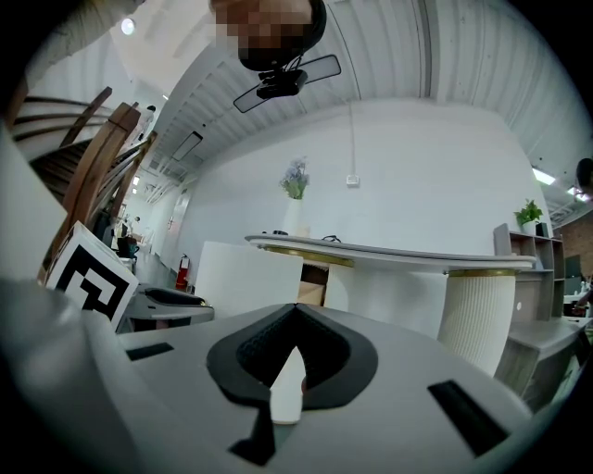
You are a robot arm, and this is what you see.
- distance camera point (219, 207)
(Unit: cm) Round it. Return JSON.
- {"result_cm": 168}
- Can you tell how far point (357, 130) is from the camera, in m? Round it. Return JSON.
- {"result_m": 1.08}
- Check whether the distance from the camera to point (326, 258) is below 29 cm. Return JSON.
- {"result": false}
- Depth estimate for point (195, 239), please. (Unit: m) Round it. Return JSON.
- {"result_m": 1.79}
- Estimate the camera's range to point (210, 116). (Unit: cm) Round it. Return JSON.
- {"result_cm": 157}
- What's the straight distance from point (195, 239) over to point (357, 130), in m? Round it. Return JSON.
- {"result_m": 2.43}
